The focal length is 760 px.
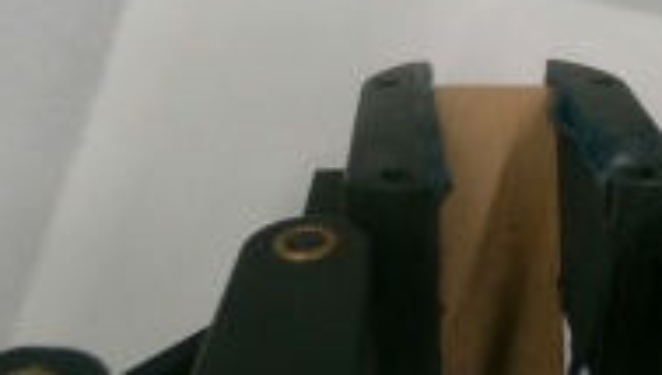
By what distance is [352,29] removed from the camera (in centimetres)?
14.7

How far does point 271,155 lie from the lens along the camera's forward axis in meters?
0.144

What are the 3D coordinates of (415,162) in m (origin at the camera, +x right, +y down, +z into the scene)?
(0.009, -0.003, 0.084)

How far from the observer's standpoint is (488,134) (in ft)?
0.324

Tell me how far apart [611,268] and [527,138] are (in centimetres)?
2.4

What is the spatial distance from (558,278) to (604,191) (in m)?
0.021

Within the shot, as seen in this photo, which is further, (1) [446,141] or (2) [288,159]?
(2) [288,159]

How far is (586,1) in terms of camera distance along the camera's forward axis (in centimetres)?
14.3

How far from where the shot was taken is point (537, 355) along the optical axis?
0.096 metres

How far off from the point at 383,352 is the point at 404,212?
0.65 inches

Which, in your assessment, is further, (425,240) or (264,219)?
(264,219)

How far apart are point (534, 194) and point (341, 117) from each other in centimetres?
5.4

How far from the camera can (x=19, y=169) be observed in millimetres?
149

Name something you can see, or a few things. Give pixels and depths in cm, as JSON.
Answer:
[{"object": "wooden stamp", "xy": [502, 233], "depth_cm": 9.8}, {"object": "paper", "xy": [232, 36], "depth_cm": 15.0}]

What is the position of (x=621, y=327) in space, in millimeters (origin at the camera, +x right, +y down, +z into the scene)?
(33, 16, 82)

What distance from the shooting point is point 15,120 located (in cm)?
15.1

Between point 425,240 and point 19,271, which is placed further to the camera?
point 19,271

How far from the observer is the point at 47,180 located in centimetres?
14.8
